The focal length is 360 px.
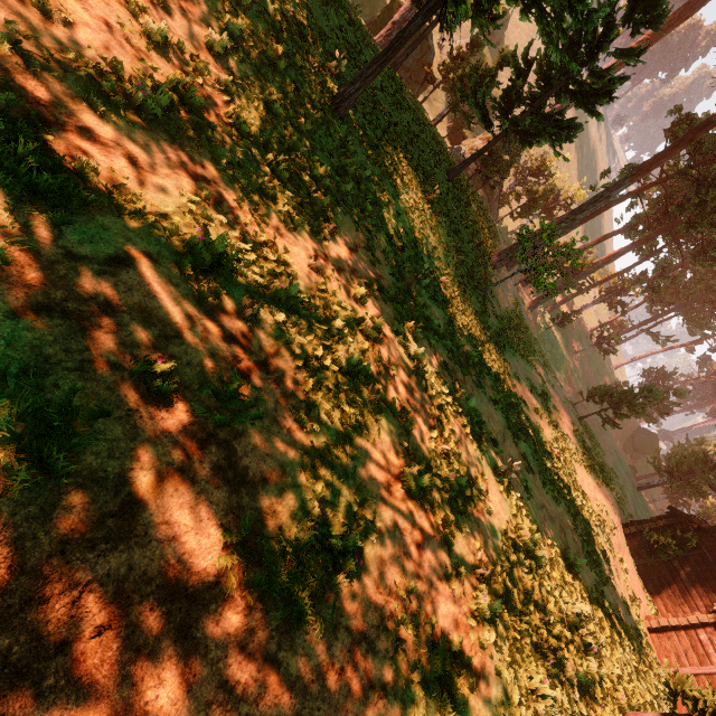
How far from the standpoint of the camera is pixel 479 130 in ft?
151

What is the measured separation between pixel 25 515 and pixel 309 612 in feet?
9.75

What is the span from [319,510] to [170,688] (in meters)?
2.31

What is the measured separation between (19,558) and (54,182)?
415cm

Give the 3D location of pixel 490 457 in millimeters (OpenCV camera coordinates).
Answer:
(4050, 3025, 10938)

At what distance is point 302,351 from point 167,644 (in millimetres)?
4254

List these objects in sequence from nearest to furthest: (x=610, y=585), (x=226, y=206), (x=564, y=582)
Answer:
(x=226, y=206), (x=564, y=582), (x=610, y=585)

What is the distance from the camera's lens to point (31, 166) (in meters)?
4.27

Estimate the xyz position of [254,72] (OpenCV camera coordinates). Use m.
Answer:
(-2.82, -7.78, 9.75)

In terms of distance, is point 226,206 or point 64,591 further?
point 226,206

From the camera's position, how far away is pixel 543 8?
33.8ft

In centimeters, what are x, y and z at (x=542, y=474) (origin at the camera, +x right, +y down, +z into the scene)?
(722, 458, 1404)

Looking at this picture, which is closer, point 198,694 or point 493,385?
point 198,694

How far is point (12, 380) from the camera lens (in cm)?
317

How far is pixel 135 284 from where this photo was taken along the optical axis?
4.57 metres

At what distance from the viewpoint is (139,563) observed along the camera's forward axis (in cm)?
324

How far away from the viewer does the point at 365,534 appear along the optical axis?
5.44 m

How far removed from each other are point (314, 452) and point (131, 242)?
154 inches

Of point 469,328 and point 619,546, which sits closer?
point 469,328

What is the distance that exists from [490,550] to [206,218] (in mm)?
9143

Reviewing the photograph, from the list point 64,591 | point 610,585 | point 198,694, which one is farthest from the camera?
point 610,585

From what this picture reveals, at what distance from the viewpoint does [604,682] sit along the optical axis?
30.4 ft

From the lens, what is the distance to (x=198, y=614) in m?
3.40
